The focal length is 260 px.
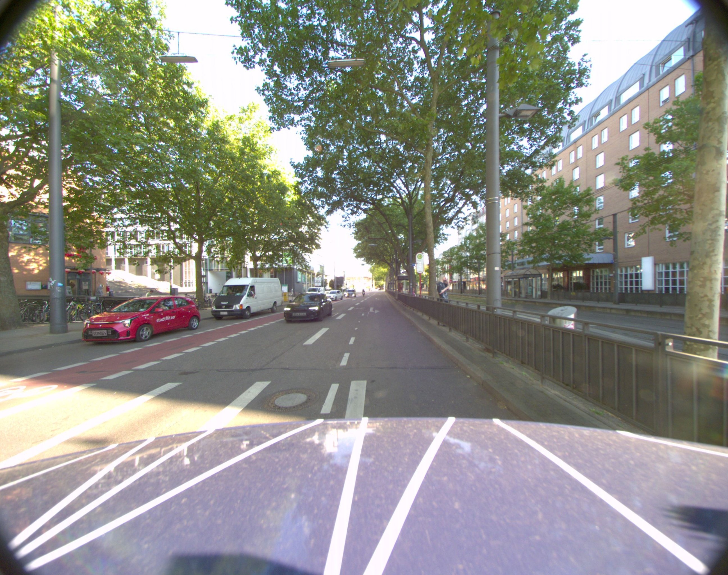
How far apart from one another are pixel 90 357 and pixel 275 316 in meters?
9.90

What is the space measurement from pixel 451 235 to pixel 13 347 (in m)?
45.1

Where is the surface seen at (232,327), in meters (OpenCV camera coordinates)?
(-6.27, 1.76, 12.02)

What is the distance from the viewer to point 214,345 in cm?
822

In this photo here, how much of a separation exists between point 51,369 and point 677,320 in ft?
72.2

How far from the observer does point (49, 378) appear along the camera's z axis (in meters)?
5.35

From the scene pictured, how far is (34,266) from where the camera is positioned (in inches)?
1069

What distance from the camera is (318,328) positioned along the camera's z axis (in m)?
10.7

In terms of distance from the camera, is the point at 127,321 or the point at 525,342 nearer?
the point at 525,342

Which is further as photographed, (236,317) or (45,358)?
(236,317)

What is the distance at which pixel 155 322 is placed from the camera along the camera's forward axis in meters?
8.84

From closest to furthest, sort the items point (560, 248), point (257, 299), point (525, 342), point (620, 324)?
point (525, 342), point (620, 324), point (257, 299), point (560, 248)

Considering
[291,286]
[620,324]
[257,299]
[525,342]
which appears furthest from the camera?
[291,286]

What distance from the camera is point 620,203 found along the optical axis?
1198 inches

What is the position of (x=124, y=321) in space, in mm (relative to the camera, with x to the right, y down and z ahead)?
(-7560, 972, 8025)

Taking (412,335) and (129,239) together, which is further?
(129,239)

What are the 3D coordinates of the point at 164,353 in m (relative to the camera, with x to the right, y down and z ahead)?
(-5.76, 1.80, 7.33)

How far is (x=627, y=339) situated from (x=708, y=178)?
8356 millimetres

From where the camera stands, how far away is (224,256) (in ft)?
108

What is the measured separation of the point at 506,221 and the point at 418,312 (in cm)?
5526

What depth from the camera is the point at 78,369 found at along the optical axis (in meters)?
5.96

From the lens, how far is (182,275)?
2420 inches

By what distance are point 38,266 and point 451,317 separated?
140 ft
